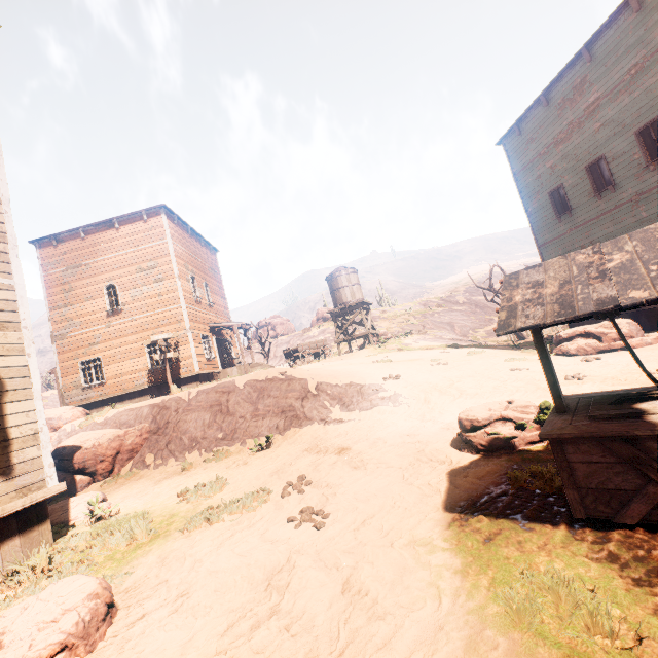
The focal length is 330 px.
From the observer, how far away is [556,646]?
1.91m

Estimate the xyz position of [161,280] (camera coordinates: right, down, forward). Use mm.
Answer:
(-9767, -2855, 19234)

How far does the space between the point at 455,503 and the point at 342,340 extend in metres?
20.8

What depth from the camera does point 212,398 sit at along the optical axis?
41.5ft

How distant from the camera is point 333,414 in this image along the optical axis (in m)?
10.5

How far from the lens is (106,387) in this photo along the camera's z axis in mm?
18812

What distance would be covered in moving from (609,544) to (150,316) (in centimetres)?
2085

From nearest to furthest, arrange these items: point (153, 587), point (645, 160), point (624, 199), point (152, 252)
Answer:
point (153, 587), point (645, 160), point (624, 199), point (152, 252)

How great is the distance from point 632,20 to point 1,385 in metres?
20.3

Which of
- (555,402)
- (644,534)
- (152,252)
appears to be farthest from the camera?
(152,252)

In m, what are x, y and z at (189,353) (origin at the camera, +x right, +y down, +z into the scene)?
(-7.94, 1.38, 18.75)

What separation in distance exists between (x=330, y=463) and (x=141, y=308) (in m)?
17.1

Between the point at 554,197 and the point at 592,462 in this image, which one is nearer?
the point at 592,462

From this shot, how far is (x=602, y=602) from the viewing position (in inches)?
82.2

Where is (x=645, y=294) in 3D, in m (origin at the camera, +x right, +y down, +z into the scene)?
(2.24, -0.24, 2.34)

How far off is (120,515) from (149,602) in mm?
4049

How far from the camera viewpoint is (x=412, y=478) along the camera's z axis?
480 cm

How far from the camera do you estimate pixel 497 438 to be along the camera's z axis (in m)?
4.93

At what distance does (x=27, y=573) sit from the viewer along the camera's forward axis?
4.64 m

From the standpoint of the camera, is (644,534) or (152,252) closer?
(644,534)

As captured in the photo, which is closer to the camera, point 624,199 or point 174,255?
point 624,199

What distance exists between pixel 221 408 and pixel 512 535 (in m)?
10.7

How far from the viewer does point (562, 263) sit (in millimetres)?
3234
